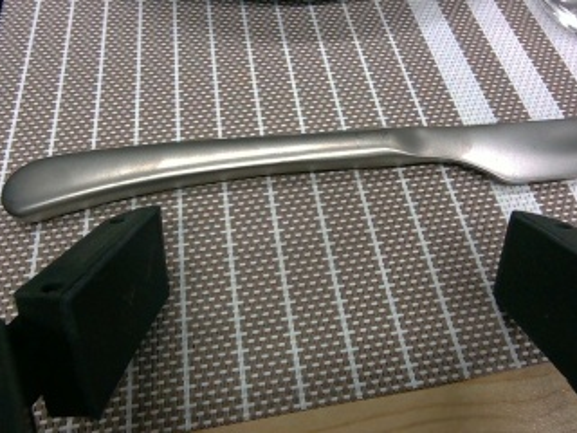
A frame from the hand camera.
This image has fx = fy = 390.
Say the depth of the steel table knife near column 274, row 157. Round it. 11 cm
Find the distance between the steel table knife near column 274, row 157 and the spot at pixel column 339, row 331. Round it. 5 cm
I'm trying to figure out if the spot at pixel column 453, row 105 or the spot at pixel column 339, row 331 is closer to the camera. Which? the spot at pixel column 339, row 331
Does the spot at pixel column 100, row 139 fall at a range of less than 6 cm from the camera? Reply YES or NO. NO
